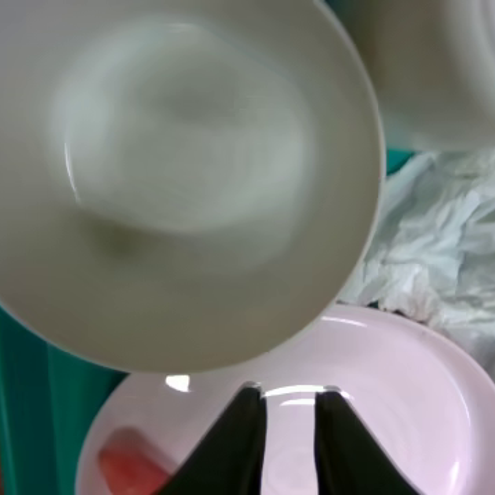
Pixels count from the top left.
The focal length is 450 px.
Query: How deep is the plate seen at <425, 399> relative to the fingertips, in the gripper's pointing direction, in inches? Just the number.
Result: 3.0
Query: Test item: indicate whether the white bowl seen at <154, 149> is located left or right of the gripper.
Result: left
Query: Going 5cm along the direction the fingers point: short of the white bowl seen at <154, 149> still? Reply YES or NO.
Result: YES
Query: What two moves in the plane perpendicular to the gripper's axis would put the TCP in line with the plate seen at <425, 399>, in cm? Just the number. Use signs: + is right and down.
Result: (6.0, 7.4)
